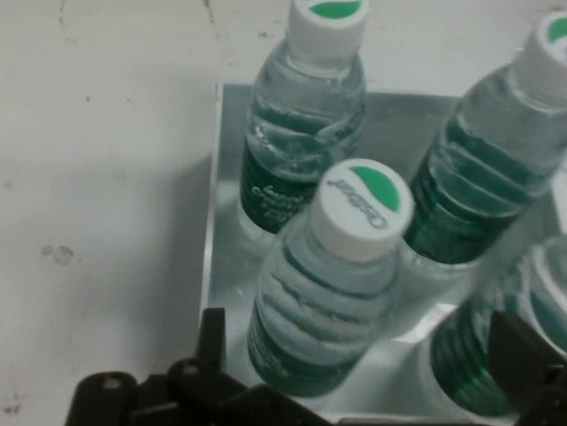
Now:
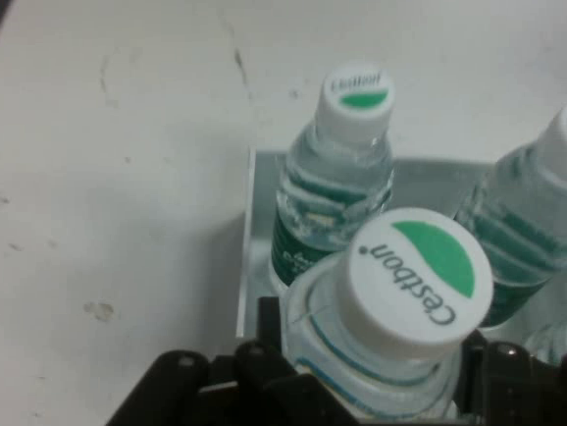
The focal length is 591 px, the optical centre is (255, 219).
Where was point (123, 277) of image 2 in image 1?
[83, 219]
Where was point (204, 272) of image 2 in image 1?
[169, 215]
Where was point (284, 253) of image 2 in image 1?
[254, 188]
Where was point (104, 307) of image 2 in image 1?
[64, 250]
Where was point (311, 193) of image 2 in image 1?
[281, 118]
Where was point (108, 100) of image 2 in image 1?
[66, 38]
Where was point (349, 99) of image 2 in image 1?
[321, 8]
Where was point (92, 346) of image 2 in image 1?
[51, 289]
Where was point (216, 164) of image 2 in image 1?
[181, 106]
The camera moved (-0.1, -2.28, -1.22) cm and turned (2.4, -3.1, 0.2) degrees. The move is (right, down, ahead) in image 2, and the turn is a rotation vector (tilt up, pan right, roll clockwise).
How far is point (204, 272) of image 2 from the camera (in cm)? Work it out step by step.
In image 1: (169, 215)
Lens distortion: small
With the camera's turn undone = (169, 215) rotated by (-2.4, 3.1, -0.2) degrees = (201, 240)
Parallax in y = 240 - 272 = -32 px
Pixels from centre = 240 - 219 = 21 px
Depth = (focal length * move down - pixels from centre * move ahead) / parallax = (591 * (-2.28) - 21 * (-1.22)) / (-32) = (-1347.48 - (-25.62)) / (-32) = -1321.86 / (-32) = 41.3 cm
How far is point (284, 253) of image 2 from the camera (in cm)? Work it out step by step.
In image 1: (254, 188)
Lens distortion: small
With the camera's turn undone = (254, 188) rotated by (-2.4, 3.1, -0.2) degrees = (286, 213)
Parallax in y = 213 - 253 = -40 px
Pixels from centre = 213 - 219 = -6 px
Depth = (focal length * move down - pixels from centre * move ahead) / parallax = (591 * (-2.28) - (-6) * (-1.22)) / (-40) = (-1347.48 - 7.32) / (-40) = -1354.8 / (-40) = 33.9 cm
